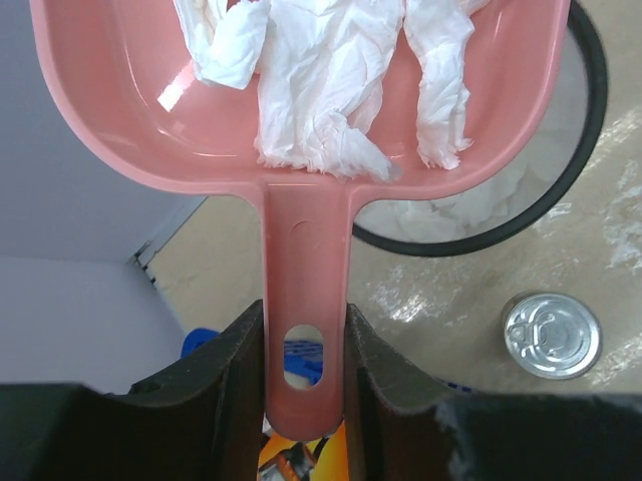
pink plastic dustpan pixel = (100, 100)
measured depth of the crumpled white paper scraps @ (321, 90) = 12.7 cm
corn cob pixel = Not in view
